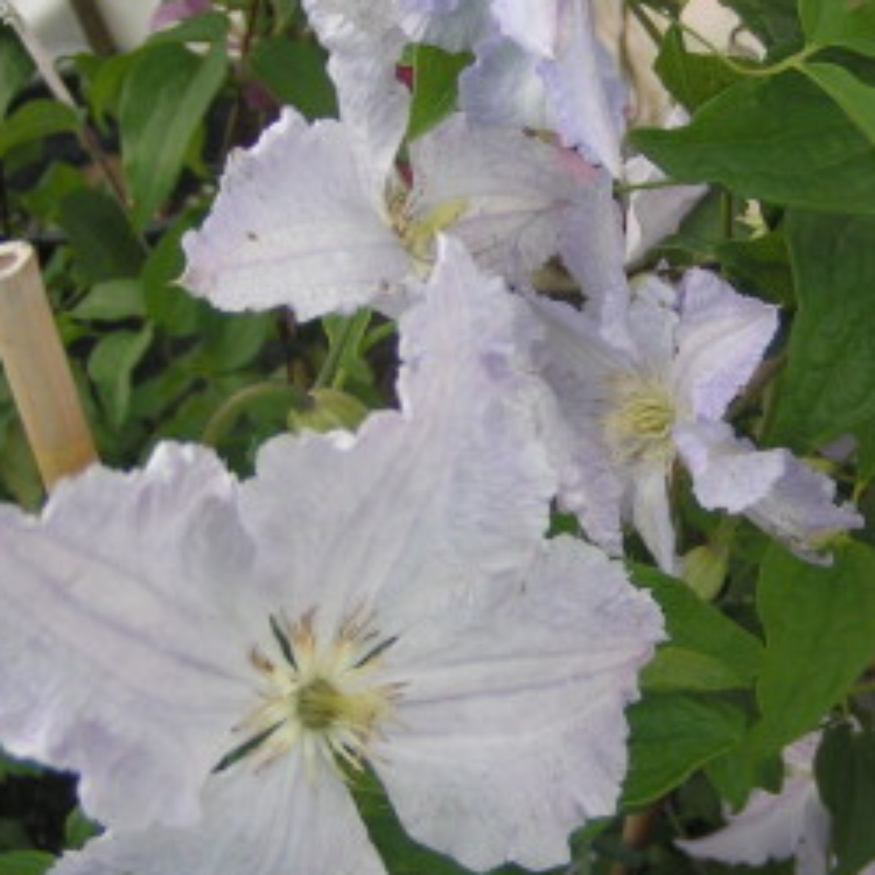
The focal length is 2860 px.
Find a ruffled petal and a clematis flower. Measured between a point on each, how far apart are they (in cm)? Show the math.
Ruffled petal: at (113, 628), depth ~ 50.3 cm
Clematis flower: at (299, 698), depth ~ 53.5 cm
Offset in the image plane ~ 3.4 cm
Depth offset = 53.5 - 50.3 = 3.2 cm
Straight-line distance = sqrt(offset in the image plane**2 + depth offset**2) = sqrt(3.4**2 + 3.2**2) = 4.7 cm
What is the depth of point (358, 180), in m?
0.603
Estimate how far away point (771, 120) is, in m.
0.604
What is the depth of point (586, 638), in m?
0.539
